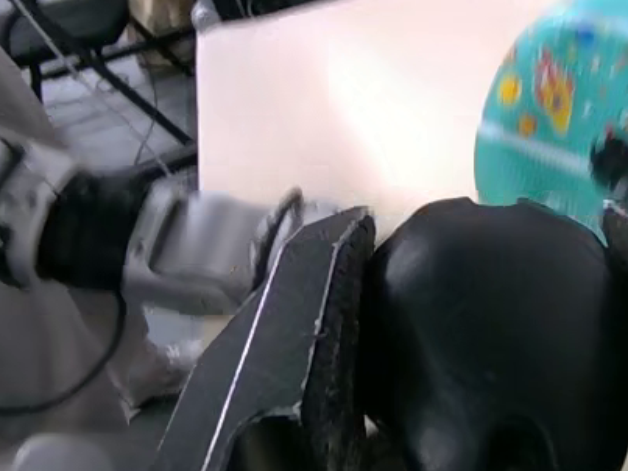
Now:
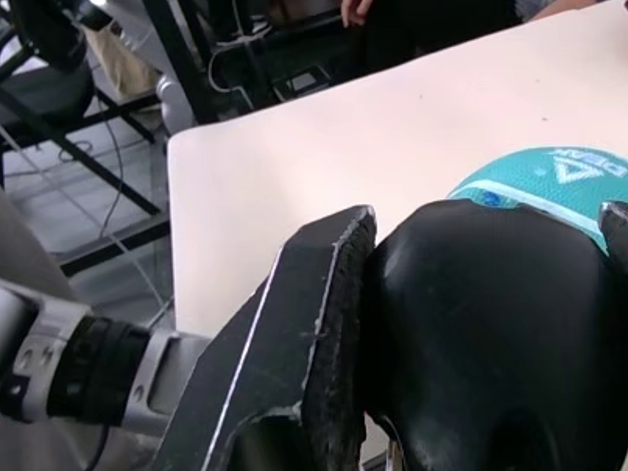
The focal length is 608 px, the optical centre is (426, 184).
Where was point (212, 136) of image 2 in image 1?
[245, 37]
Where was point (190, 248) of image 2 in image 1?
[217, 139]
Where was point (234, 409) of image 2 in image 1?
on the gripper
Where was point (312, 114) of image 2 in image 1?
[352, 13]
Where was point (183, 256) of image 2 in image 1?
[208, 146]
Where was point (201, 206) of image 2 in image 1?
[230, 99]
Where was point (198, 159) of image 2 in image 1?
[228, 55]
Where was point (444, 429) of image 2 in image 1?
on the gripper
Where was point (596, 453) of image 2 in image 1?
on the gripper
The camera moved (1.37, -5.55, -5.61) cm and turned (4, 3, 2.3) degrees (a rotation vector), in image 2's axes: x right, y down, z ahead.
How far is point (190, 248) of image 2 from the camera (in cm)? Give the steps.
In image 1: (217, 139)
Lens distortion: small
With the camera's turn undone = (217, 139) rotated by (-4, -3, -2.3) degrees = (180, 190)
Parallax in y = 190 − 248 = -58 px
Pixels from centre = 190 − 184 = 6 px
Depth = (focal length × move down − pixels from centre × move ahead) ÷ parallax = (608 × (-5.55) − 6 × (-5.61)) ÷ (-58) = (-3374.4 − (-33.66)) ÷ (-58) = -3340.74 ÷ (-58) = 57.6 cm
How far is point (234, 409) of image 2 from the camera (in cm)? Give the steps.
In image 1: it moves with the camera, so can't triangulate
Estimated depth ≈ 5.7 cm
